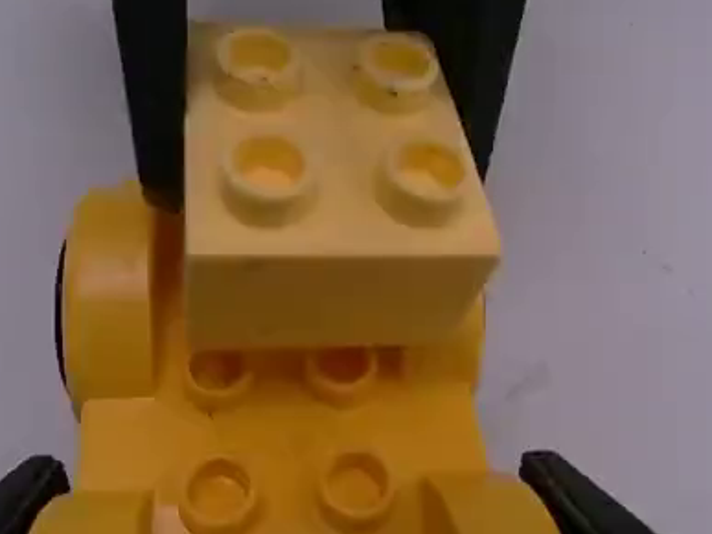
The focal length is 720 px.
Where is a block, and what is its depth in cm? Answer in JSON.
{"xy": [341, 225], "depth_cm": 7.4}
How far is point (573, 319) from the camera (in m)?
0.131
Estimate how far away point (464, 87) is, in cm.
8.9
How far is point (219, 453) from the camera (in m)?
0.085
